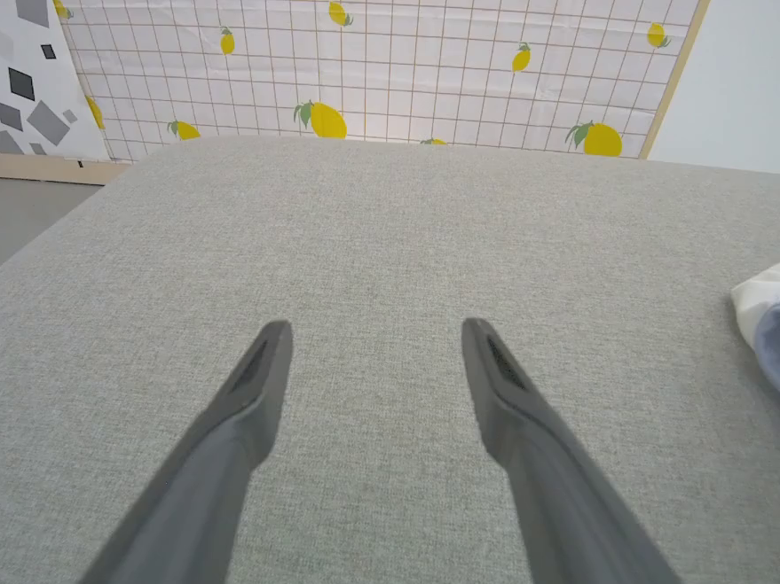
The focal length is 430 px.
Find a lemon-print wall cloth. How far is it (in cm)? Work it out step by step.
Location: (508, 73)
Edge pixels: (81, 80), (669, 80)
Apparent size = 669 − 81 = 588 px
Real size ≈ 125.0 cm
Depth = focal length × real size ÷ apparent size = 430 × 125.0 ÷ 588 = 91.4 cm
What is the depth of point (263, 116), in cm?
97.7
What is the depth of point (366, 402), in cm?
21.2
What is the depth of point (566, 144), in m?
0.91
